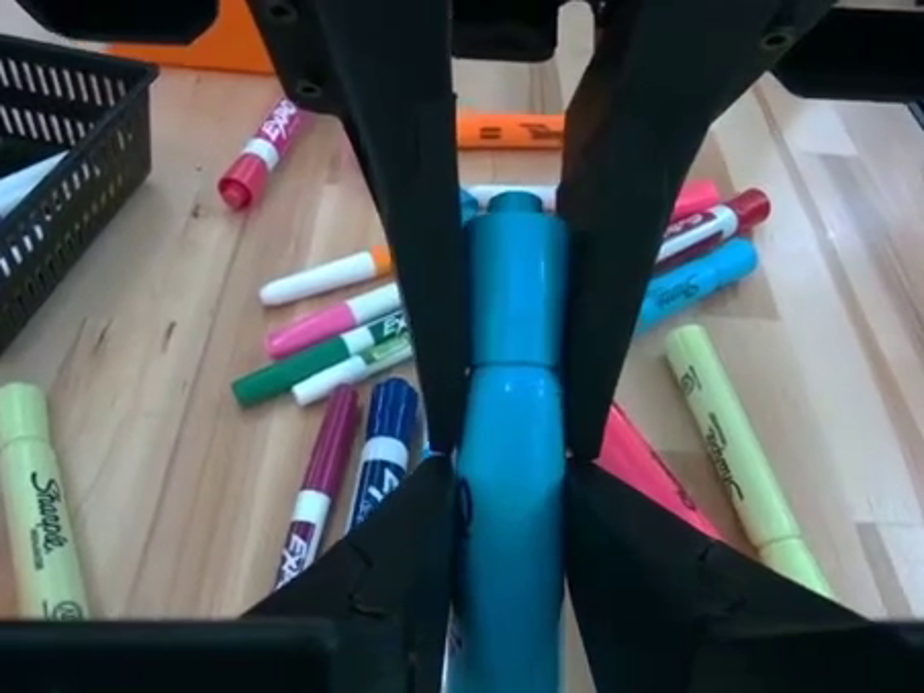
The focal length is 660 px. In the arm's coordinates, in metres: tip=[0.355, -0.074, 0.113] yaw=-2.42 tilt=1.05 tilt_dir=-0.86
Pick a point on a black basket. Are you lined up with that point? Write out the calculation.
Black basket: pixel (17, 99)
Going straight down, the gripper lands at: (511, 489)
Offset right in the image ≈ -0.221 m
Offset up in the image ≈ 0.252 m
Image right, in the arm's axes = (cos(yaw), sin(yaw)) = (cos(-2.42), sin(-2.42)) = (-0.751, -0.661)
Image up, in the arm's axes = (-sin(yaw), cos(yaw)) = (0.661, -0.751)
Move = offset right · image right + offset up · image up = -0.221 · (-0.751, -0.661) + 0.252 · (0.661, -0.751) = (0.333, -0.043) m
Goal = tip + move = (0.355, -0.074) + (0.333, -0.043) = (0.688, -0.117) m
Distance to move = √(0.333² + (-0.043)²) = 0.336 m
Lined up (within 0.02 m)? 0.336 ≥ 0.02, so no
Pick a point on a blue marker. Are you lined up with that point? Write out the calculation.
Blue marker: pixel (675, 289)
Going straight down, the gripper lands at: (511, 489)
Offset right in the image ≈ 0.090 m
Offset up in the image ≈ 0.159 m
Image right, in the arm's axes = (cos(yaw), sin(yaw)) = (cos(-2.42), sin(-2.42)) = (-0.751, -0.661)
Image up, in the arm's axes = (-sin(yaw), cos(yaw)) = (0.661, -0.751)
Move = offset right · image right + offset up · image up = 0.090 · (-0.751, -0.661) + 0.159 · (0.661, -0.751) = (0.038, -0.179) m
Goal = tip + move = (0.355, -0.074) + (0.038, -0.179) = (0.393, -0.253) m
Distance to move = √(0.038² + (-0.179)²) = 0.183 m
Lined up (within 0.02 m)? 0.183 ≥ 0.02, so no
